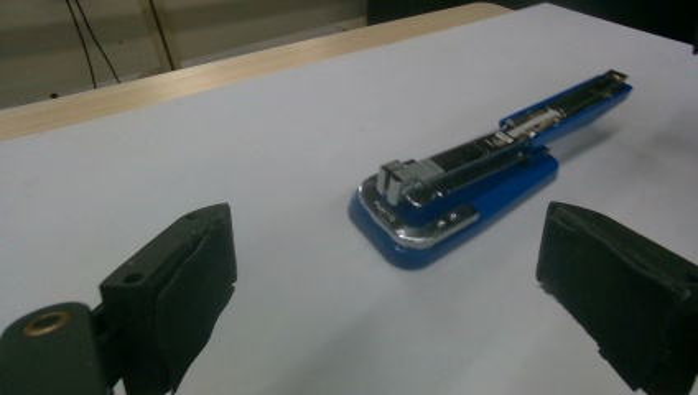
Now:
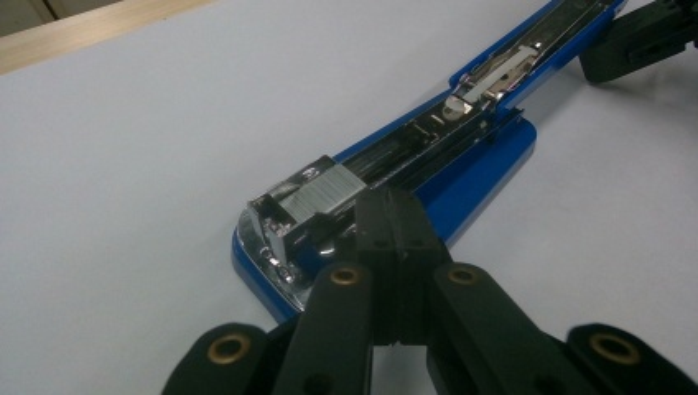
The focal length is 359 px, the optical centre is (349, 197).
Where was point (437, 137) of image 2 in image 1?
[488, 152]
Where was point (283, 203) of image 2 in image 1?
[396, 172]
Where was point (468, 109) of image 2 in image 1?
[510, 140]
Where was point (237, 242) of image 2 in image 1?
[357, 199]
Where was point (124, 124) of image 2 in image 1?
[273, 129]
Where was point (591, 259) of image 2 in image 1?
hidden
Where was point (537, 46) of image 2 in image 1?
[561, 111]
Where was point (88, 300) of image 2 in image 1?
[260, 223]
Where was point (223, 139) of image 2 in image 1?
[338, 146]
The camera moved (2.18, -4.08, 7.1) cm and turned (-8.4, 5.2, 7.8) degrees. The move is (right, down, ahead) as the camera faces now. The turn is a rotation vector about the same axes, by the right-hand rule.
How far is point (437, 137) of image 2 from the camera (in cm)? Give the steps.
Same point in image 1: (488, 152)
Lens distortion: small
Without the rotation = (488, 152) rotated by (8.4, -5.2, -7.8) degrees = (445, 83)
Shift in y = 83 − 137 = -54 px
Pixels from centre = 83 − 197 = -114 px
Depth = (focal length × move down − pixels from centre × move ahead) ÷ shift = (359 × (-4.08) − (-114) × 7.1) ÷ (-54) = (-1464.72 − (-809.4)) ÷ (-54) = -655.32 ÷ (-54) = 12.1 cm
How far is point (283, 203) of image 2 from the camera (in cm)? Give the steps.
Same point in image 1: (396, 172)
Lens distortion: small
Without the rotation = (396, 172) rotated by (8.4, -5.2, -7.8) degrees = (356, 115)
Shift in y = 115 − 203 = -88 px
Pixels from centre = 115 − 197 = -82 px
Depth = (focal length × move down − pixels from centre × move ahead) ÷ shift = (359 × (-4.08) − (-82) × 7.1) ÷ (-88) = (-1464.72 − (-582.2)) ÷ (-88) = -882.52 ÷ (-88) = 10.0 cm
